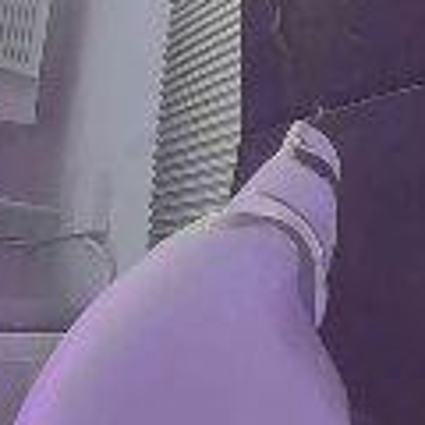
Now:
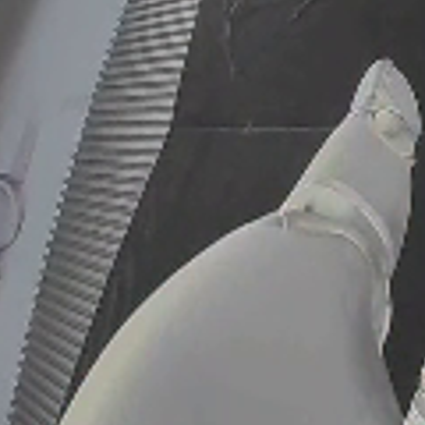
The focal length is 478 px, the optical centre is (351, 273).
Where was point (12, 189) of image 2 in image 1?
[98, 243]
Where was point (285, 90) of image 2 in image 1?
[353, 62]
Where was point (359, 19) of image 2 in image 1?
out of view
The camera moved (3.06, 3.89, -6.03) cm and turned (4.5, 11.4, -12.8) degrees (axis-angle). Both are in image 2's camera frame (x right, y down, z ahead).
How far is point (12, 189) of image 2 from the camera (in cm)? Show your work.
In image 1: (98, 243)
Lens distortion: too large to triangulate
Depth ≈ 159.2 cm
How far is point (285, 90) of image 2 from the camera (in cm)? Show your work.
In image 1: (353, 62)
Lens distortion: too large to triangulate
Depth ≈ 102.3 cm
